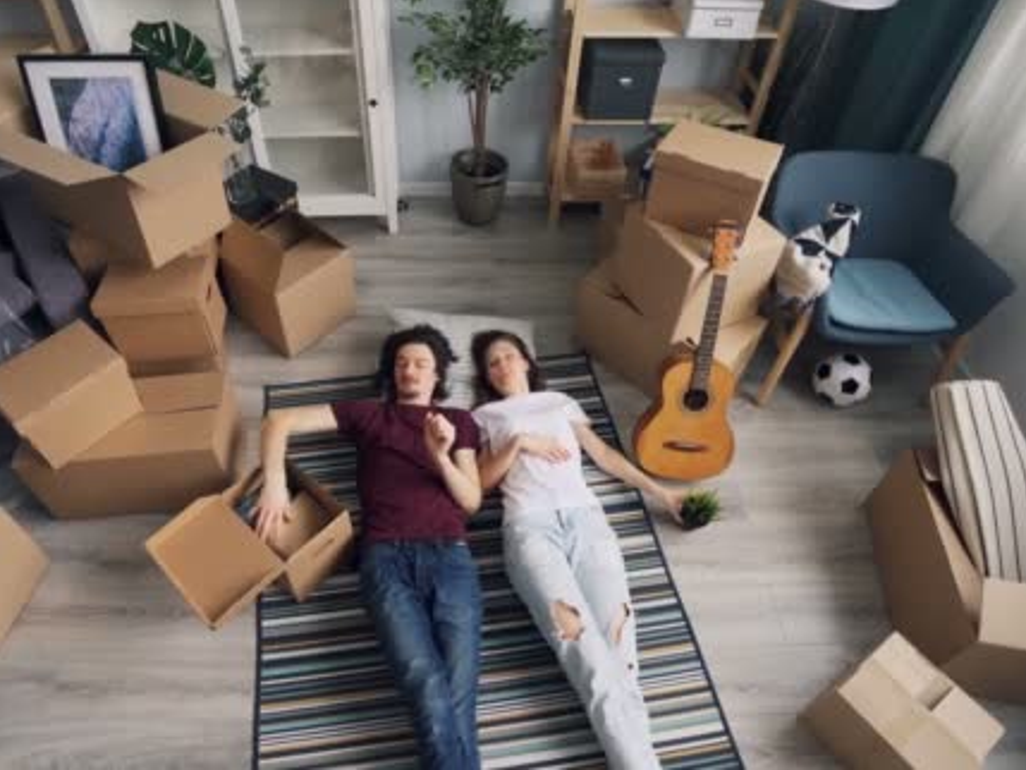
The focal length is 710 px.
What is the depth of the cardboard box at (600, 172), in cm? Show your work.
Edges: (596, 137), (596, 201)
Real size ≈ 25.7 cm
Size in pixels = 201 - 137 = 64 px
Depth = focal length * real size / size in pixels = 710 * 25.7 / 64 = 285.1 cm
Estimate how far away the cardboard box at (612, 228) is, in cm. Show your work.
Edges: (639, 199), (599, 256)
Real size ≈ 25.6 cm
Size in pixels = sqrt((639 - 599)^2 + (256 - 199)^2) = 70 px
Depth = focal length * real size / size in pixels = 710 * 25.6 / 70 = 259.7 cm
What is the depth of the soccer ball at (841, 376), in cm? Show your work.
Edges: (811, 379), (871, 379)
Real size ≈ 18.8 cm
Size in pixels = 871 - 811 = 60 px
Depth = focal length * real size / size in pixels = 710 * 18.8 / 60 = 222.5 cm
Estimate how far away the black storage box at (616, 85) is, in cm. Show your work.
Edges: (578, 78), (660, 78)
Real size ≈ 28.2 cm
Size in pixels = 660 - 578 = 82 px
Depth = focal length * real size / size in pixels = 710 * 28.2 / 82 = 244.2 cm
